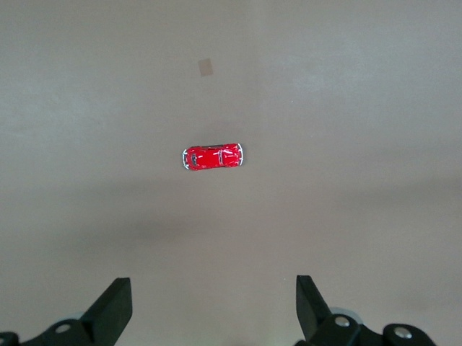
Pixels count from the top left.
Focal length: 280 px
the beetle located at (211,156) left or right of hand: Left
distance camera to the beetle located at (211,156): 527 millimetres
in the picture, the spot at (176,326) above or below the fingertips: Below
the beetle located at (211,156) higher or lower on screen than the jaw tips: Higher
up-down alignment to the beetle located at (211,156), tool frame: Up 68 millimetres
